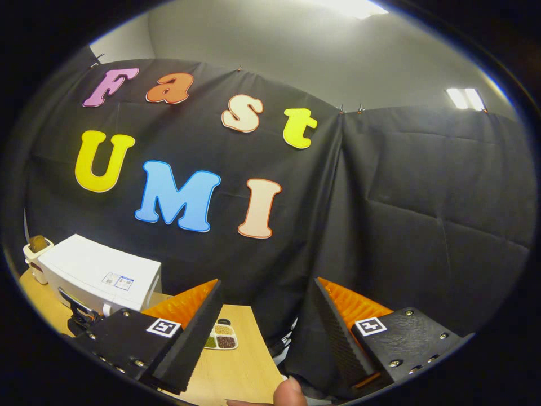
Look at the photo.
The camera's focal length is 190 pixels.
The nearer to the camera, of the spot at (401, 254) and the spot at (186, 273), is the spot at (401, 254).
The camera is separated from the spot at (335, 228) by 77.4 centimeters.
The spot at (216, 107) and the spot at (186, 273) are 86.8 centimeters apart.
The spot at (260, 189) has a depth from the camera of 80.6 centimeters.
In the real scene, the spot at (335, 228) and the spot at (260, 189) are separated by 39.7 centimeters, point to point.
The spot at (216, 107) lies at roughly 70.3 centimeters from the camera.
Measured in 3D, the distance from the spot at (401, 254) to the spot at (216, 168) is 84.2 centimeters.
The camera is separated from the spot at (216, 168) by 73.2 centimeters.
